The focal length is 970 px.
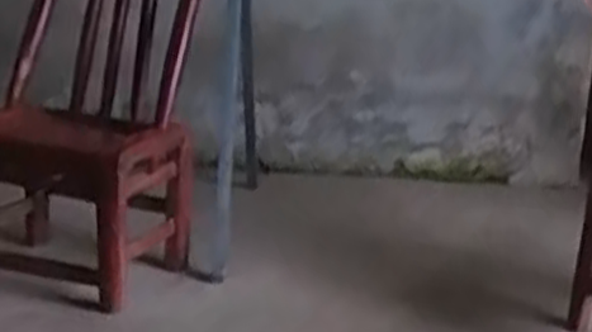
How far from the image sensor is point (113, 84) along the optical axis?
153.5 cm

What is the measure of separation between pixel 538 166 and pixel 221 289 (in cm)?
98.6

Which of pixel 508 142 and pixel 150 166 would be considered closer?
pixel 150 166

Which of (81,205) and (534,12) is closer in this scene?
(81,205)

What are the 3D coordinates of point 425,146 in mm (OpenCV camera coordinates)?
(310, -47, 2323)

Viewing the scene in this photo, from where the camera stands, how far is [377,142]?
225.3cm

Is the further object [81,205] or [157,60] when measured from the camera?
[81,205]

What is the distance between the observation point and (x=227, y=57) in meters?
1.643

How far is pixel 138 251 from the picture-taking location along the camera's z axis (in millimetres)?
1714

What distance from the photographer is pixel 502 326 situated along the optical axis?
1.671m

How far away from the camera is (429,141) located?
7.646ft

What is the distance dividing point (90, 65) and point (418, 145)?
106.7cm

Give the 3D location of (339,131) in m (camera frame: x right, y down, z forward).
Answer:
(0.096, -0.077, 2.168)

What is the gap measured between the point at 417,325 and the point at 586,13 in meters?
0.945

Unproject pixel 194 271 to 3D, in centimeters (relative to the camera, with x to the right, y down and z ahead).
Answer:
(-19.4, 20.3, 188.6)

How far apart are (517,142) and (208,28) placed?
3.449ft

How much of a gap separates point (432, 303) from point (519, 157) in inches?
29.72

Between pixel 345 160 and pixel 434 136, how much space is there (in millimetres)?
246

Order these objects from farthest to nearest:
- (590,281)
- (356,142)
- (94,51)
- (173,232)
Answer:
(356,142) → (173,232) → (590,281) → (94,51)

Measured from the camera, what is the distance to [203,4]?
1552mm

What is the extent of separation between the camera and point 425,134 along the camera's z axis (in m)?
2.319

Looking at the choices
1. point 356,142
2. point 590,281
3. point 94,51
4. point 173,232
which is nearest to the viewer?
point 94,51

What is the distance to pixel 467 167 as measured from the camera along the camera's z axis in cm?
236.2
